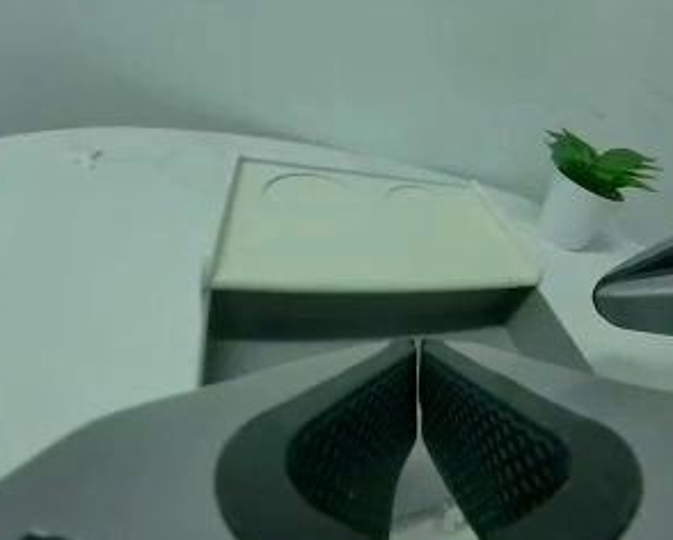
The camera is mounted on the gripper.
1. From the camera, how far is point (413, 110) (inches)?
Approximately 18.2 inches.
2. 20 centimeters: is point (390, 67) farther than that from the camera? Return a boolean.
True
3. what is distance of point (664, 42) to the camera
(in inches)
Approximately 13.2 inches.
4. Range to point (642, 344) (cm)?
Approximately 30.8 centimeters.
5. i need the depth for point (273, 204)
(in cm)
Approximately 25.6 centimeters.
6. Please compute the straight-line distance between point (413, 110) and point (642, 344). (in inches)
Approximately 17.2 inches.
